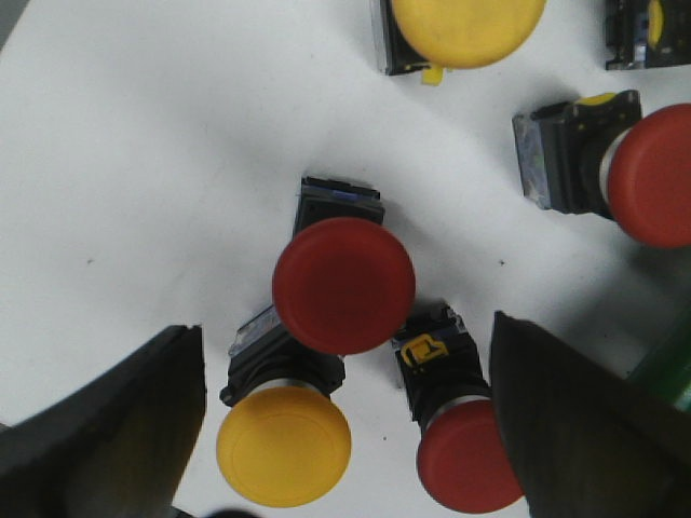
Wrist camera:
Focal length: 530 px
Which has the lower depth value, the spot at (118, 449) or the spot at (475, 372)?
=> The spot at (118, 449).
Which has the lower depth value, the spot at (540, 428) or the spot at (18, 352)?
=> The spot at (540, 428).
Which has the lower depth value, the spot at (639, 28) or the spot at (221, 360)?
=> The spot at (639, 28).
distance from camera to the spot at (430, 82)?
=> Approx. 0.167 meters.
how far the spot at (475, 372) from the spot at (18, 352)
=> Approx. 0.181 meters.
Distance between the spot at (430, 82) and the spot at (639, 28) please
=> Approx. 0.075 meters.
